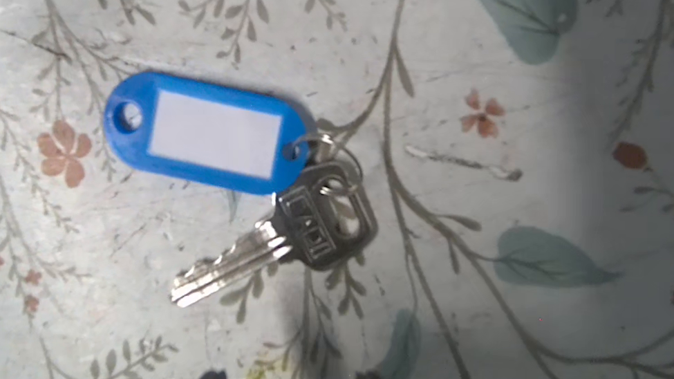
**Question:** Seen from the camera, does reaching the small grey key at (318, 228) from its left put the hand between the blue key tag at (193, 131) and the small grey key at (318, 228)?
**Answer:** Yes.

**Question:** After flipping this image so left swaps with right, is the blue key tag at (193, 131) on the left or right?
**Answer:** Right.

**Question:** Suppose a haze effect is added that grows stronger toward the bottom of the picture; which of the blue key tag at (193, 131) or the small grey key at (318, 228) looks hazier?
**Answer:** The small grey key.

